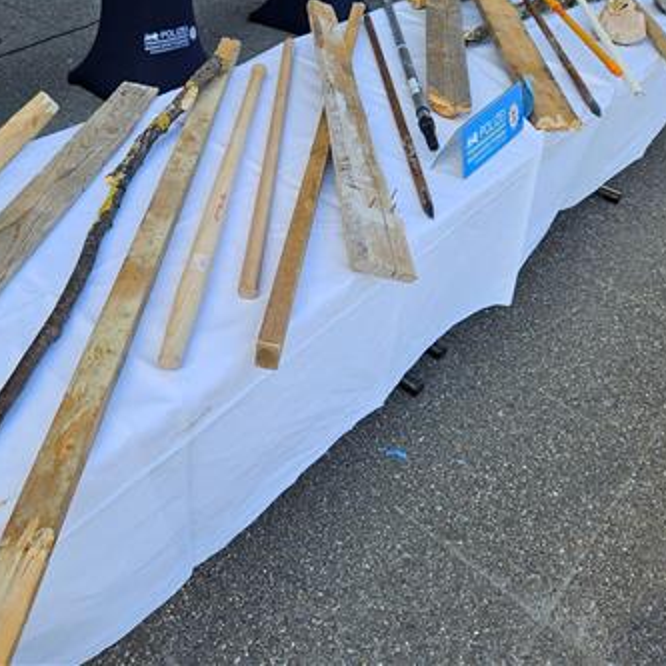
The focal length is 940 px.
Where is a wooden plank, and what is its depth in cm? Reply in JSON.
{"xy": [297, 233], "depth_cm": 158.7}
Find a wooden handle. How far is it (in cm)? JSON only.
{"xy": [207, 233], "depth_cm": 158.7}
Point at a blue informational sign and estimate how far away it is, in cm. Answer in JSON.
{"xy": [495, 127], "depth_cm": 184.6}
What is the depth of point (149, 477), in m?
1.32
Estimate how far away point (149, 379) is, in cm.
135.1
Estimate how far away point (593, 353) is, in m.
2.32
